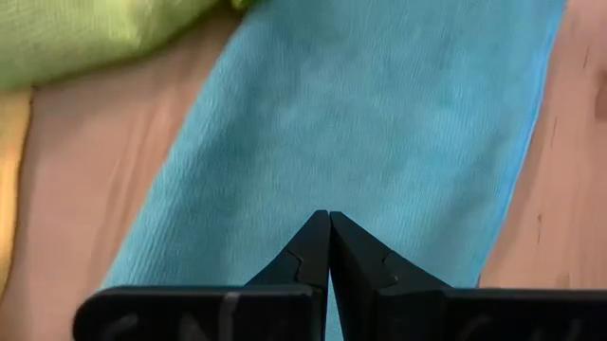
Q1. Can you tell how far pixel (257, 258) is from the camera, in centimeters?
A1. 13.2 centimeters

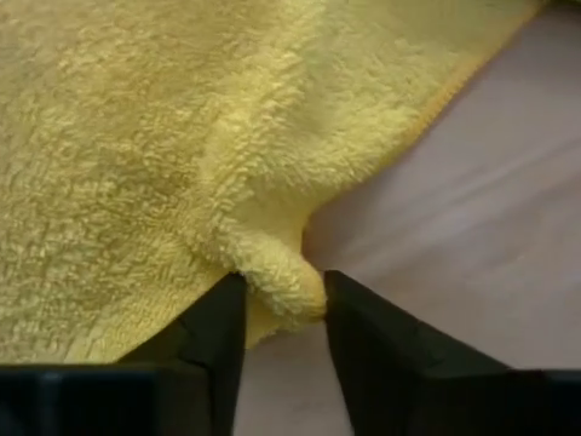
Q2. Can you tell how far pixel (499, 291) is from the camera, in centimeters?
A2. 13.1 centimeters

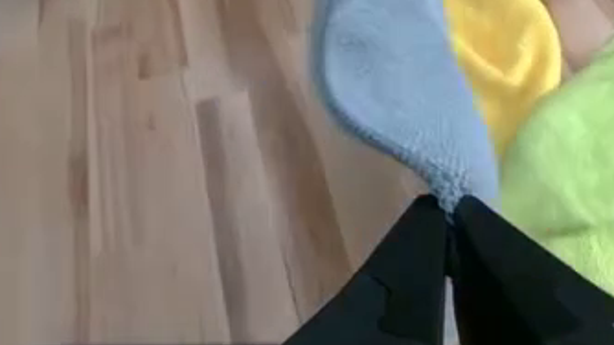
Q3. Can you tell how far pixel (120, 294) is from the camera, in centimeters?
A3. 43.5 centimeters

